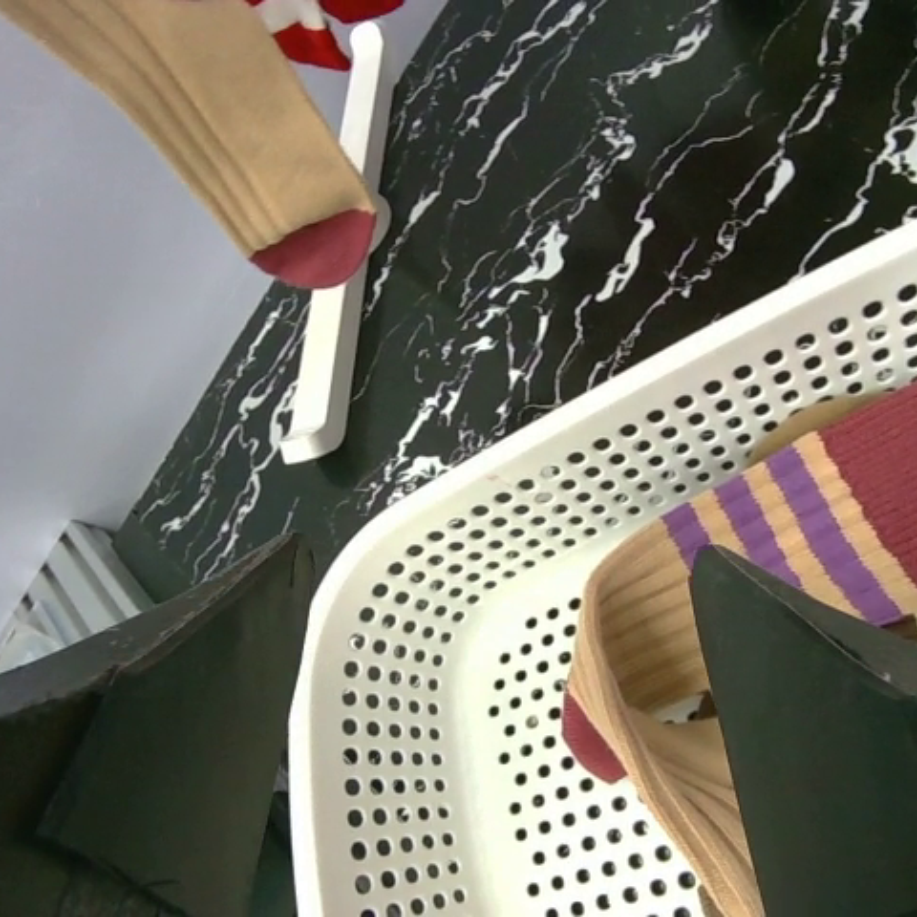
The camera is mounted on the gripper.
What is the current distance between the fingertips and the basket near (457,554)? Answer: roughly 181 mm
